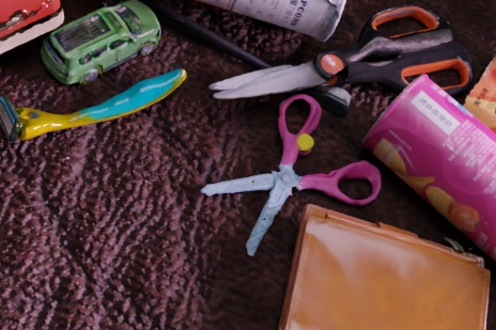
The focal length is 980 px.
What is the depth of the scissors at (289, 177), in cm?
68.5
